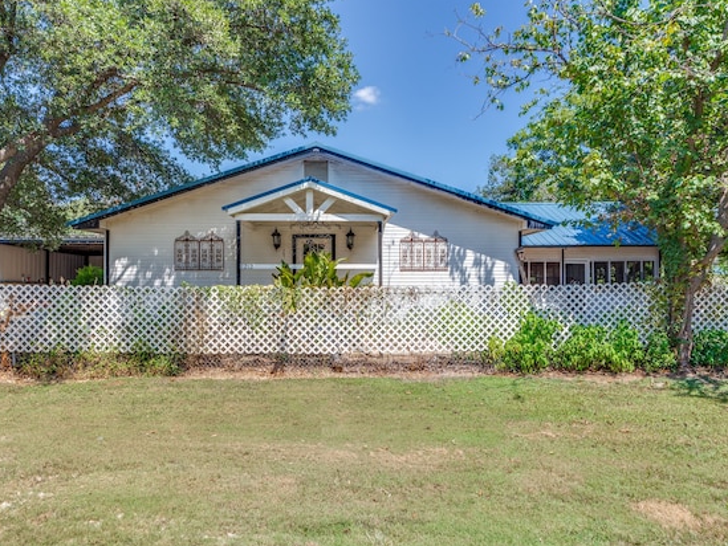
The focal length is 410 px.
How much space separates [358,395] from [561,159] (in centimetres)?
597

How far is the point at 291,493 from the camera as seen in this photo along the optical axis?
338cm

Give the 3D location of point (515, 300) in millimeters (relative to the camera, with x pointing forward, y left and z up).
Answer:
(7632, -2774, -505)

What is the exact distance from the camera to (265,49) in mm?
8592

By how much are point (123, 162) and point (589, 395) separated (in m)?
11.8

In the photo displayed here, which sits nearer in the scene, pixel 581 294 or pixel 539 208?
pixel 581 294

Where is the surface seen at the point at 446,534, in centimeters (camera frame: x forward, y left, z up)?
(288, -57, -184)

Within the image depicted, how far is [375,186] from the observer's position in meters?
10.9

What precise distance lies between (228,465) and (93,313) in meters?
4.96

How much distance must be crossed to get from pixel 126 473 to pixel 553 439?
441 centimetres

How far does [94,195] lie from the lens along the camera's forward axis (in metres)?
10.9

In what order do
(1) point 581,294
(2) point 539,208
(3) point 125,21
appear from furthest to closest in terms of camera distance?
(2) point 539,208, (1) point 581,294, (3) point 125,21

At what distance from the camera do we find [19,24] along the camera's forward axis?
22.7 feet

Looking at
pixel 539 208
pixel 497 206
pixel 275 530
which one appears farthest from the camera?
pixel 539 208

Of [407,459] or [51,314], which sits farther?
[51,314]

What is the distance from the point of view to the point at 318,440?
454cm

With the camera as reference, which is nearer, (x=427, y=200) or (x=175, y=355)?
(x=175, y=355)

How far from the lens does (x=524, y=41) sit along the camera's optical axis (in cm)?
810

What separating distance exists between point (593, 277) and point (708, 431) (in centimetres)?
1022

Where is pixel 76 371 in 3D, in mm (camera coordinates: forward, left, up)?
(6962, 5052, -1736)

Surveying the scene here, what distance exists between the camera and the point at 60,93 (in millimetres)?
7403

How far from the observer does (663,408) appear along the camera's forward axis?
5.64 m

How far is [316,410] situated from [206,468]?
6.40 ft
